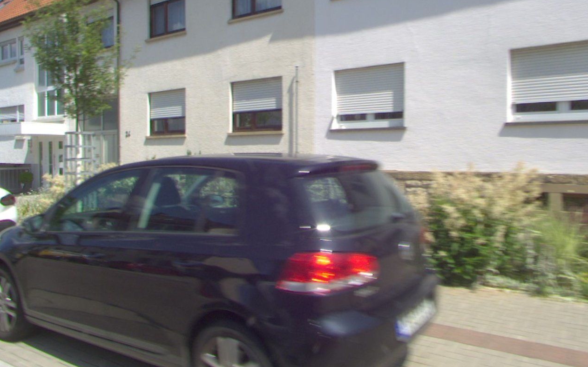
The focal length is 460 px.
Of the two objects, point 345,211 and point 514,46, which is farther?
point 514,46

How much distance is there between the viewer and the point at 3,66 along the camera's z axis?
66.5ft

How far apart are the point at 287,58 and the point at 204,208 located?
902 centimetres

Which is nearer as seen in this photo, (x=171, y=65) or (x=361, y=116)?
(x=361, y=116)

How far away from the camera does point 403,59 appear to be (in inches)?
367

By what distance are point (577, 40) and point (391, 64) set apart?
3479 mm

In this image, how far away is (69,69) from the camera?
6.88 meters

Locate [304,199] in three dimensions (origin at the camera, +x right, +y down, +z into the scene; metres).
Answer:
(0.06, 0.08, 2.39)

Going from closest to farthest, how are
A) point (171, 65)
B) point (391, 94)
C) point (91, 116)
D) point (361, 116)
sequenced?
point (91, 116)
point (391, 94)
point (361, 116)
point (171, 65)

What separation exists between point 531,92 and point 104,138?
45.4 feet

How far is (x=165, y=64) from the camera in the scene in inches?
548

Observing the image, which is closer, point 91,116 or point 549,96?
point 91,116

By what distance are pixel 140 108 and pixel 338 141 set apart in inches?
295

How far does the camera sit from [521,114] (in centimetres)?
819

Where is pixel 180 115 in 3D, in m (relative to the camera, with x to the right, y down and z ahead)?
(-3.37, -1.97, 13.76)

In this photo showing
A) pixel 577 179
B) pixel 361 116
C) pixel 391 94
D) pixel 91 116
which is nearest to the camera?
pixel 91 116

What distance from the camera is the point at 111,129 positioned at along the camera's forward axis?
16253 mm

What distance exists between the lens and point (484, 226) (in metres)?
5.21

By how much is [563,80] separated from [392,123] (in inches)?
131

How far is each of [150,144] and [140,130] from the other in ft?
2.23

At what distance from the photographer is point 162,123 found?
1500cm

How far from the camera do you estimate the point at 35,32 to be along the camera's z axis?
6.57 m

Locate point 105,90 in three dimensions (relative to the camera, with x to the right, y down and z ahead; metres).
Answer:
(-2.89, -1.38, 7.14)
